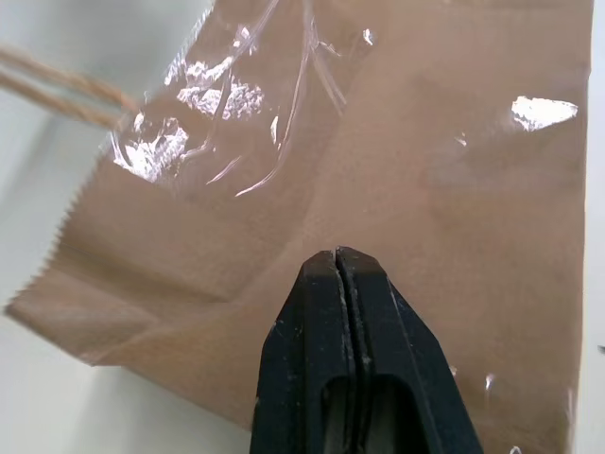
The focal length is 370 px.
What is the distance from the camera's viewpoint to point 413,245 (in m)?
0.10

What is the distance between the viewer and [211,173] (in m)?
0.11

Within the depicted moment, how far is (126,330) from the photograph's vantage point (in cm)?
8.9

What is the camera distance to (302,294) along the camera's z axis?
7.3 centimetres

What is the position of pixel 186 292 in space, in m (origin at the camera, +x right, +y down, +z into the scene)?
(-0.029, 0.017, 0.098)

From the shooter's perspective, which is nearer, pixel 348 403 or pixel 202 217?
pixel 348 403

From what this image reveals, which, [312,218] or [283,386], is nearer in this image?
[283,386]

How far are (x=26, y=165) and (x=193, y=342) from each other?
3.78 inches

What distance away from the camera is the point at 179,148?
4.46 inches

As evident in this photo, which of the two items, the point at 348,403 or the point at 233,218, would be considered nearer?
the point at 348,403

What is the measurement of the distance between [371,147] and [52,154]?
112mm

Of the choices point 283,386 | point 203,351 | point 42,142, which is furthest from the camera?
point 42,142

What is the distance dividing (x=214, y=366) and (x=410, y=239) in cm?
6.3

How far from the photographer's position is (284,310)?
0.236 feet

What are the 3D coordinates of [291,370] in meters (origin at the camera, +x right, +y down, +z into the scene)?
(-0.001, 0.023, 0.061)

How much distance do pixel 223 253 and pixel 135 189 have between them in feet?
0.10

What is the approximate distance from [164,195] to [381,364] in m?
0.08

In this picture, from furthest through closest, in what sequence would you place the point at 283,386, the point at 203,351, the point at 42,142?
the point at 42,142 > the point at 203,351 > the point at 283,386

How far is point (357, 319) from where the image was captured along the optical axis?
2.62 inches

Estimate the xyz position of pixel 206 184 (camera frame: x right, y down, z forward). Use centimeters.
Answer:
(-2.7, -1.3, 11.1)

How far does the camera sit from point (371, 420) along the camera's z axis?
0.203 feet

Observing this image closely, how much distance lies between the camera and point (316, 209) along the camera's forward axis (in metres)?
0.11

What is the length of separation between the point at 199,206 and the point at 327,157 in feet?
0.14
